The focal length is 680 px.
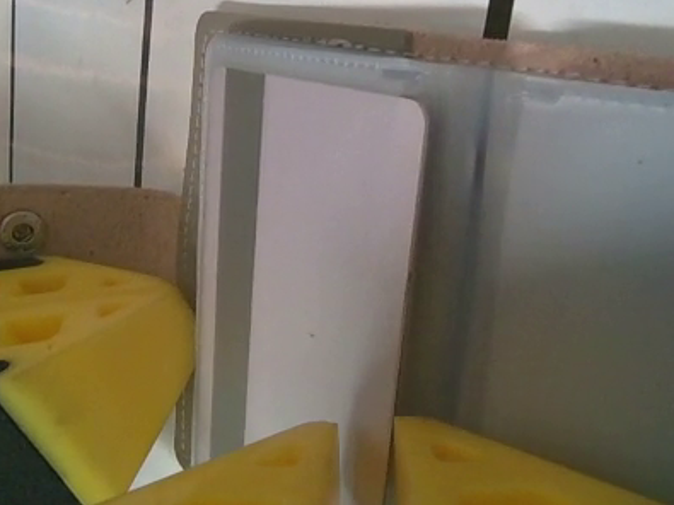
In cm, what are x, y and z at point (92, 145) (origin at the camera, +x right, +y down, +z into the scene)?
(-6.9, -3.0, 18.9)

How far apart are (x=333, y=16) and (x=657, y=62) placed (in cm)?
5.6

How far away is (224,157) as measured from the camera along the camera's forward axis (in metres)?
0.119

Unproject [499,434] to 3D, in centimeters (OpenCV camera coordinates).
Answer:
(2.0, 2.2, 8.5)

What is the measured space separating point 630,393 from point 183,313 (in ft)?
0.299

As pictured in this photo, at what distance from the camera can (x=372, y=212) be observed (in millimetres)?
92

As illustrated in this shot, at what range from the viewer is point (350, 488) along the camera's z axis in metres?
0.103

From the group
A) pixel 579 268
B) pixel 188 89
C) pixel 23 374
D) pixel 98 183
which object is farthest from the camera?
pixel 98 183

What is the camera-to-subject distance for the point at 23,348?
11.7 cm

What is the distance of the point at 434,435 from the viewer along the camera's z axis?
0.275ft

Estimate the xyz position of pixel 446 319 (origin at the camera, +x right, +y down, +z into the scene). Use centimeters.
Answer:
(1.4, 0.9, 8.9)

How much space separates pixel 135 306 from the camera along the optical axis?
12.9 cm

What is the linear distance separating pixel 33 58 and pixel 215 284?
0.136 metres

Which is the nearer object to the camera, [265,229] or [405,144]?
[405,144]

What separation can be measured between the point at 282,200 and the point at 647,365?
2.37 inches

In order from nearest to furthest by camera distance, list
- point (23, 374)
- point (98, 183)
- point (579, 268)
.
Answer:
point (579, 268), point (23, 374), point (98, 183)

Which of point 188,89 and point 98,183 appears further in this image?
point 98,183

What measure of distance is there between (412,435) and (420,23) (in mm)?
57

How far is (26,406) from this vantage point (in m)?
0.111

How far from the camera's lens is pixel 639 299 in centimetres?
6.7

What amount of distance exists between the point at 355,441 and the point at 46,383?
0.052m

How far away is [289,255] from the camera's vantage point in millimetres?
109
